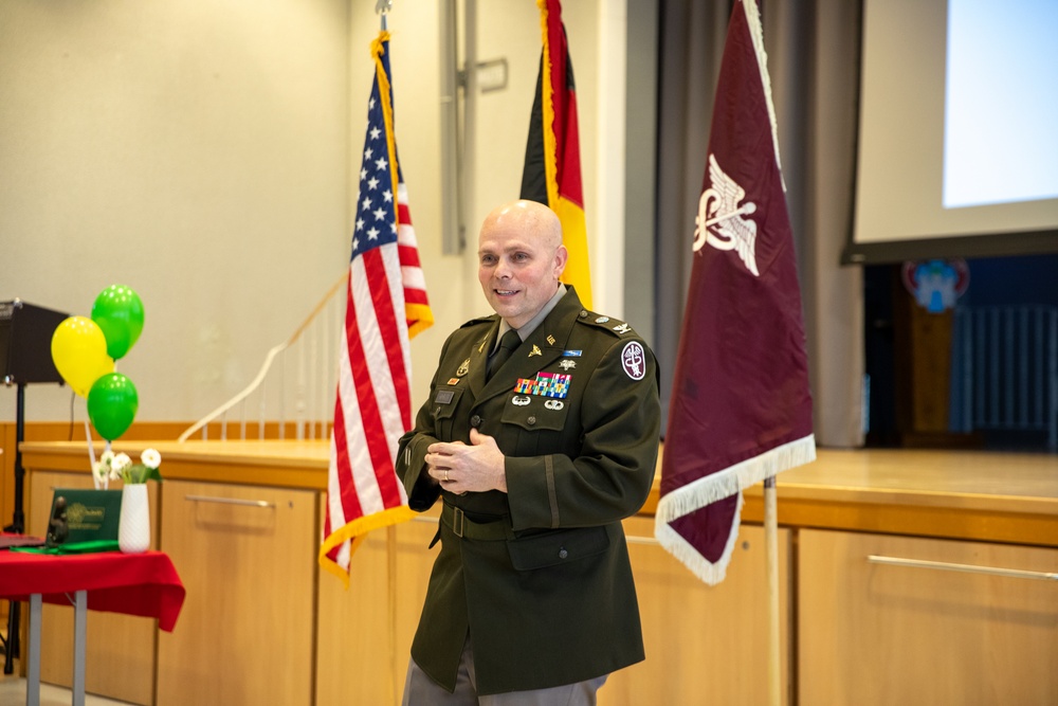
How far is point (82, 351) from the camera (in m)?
3.24
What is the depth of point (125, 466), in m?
3.00
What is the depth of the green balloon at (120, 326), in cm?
335.0
